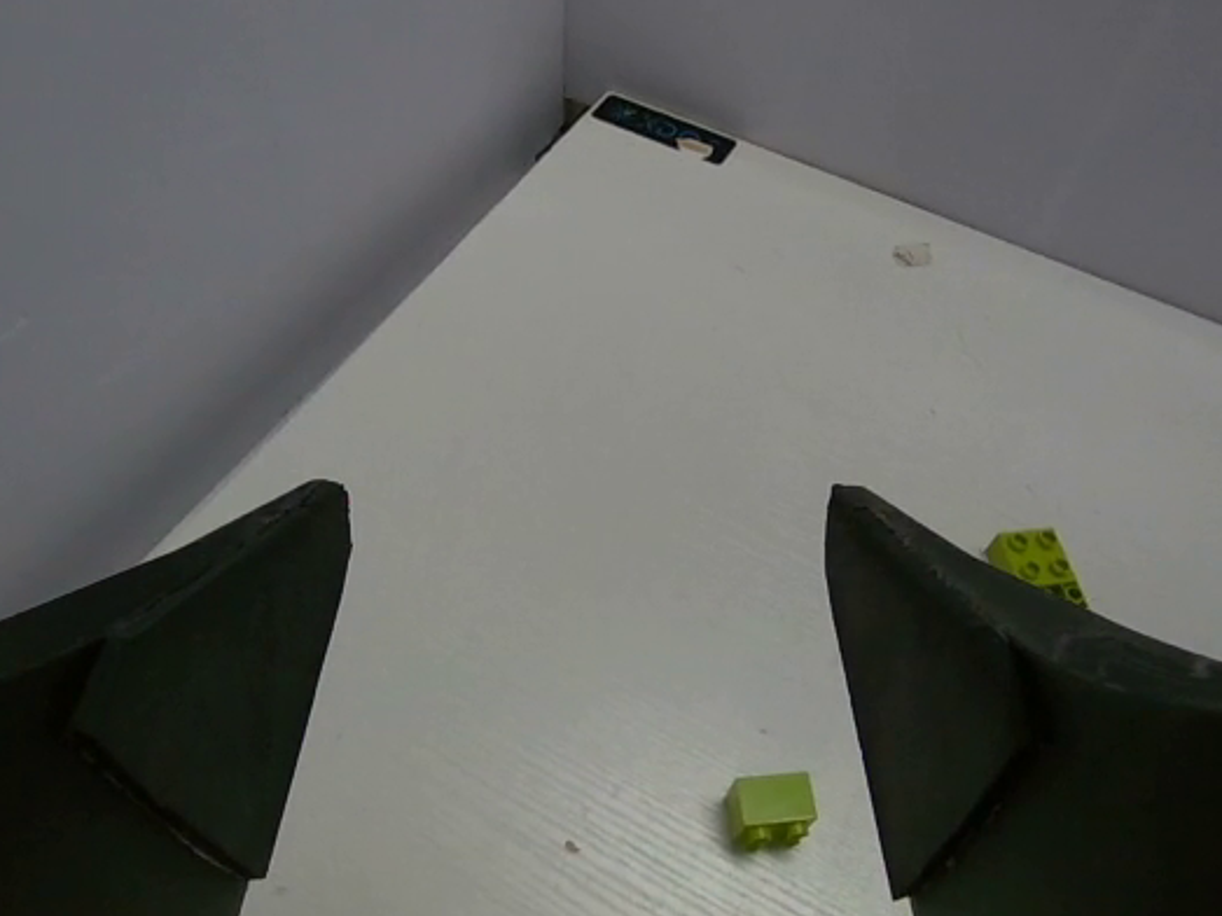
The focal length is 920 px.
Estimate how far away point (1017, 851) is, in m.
0.08
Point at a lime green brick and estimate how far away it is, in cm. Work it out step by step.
Pixel: (769, 812)
Edge pixels: (727, 816), (813, 805)
Span in the image = √((813 - 727)² + (816 - 805)²) = 87 px
True span ≈ 3.6 cm
Distance from the camera = focal length · true span / span in the image = 920 · 3.6 / 87 = 38.1 cm
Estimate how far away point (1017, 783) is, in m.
0.08
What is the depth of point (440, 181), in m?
0.63
